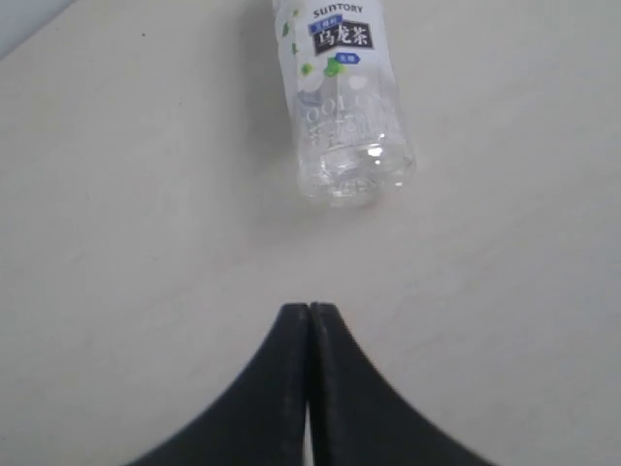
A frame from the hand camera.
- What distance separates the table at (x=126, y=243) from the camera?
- Depth: 344 mm.
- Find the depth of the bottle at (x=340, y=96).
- Close to 240 mm.
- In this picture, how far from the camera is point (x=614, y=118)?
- 255 mm, roughly.
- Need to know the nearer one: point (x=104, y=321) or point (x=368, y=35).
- Point (x=368, y=35).
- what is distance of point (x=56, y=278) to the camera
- 359 mm, roughly.
